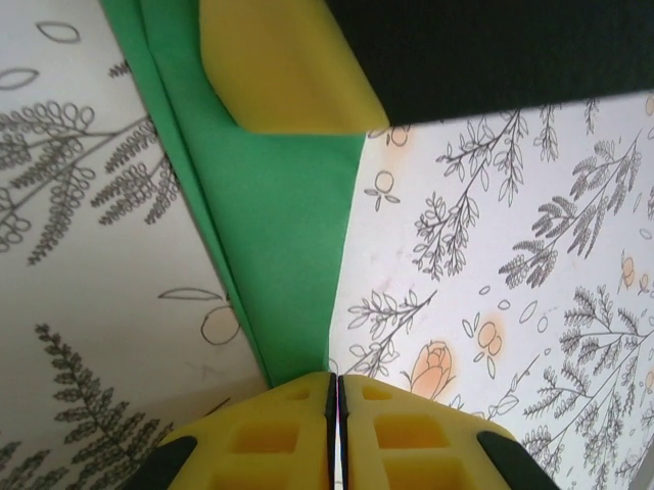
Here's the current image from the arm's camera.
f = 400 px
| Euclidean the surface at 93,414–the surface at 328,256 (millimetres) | 55 |
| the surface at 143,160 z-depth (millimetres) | 72 |
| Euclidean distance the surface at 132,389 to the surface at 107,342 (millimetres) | 10 |
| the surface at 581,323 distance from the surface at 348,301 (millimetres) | 118 |
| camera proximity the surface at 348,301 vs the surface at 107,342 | surface at 107,342 |
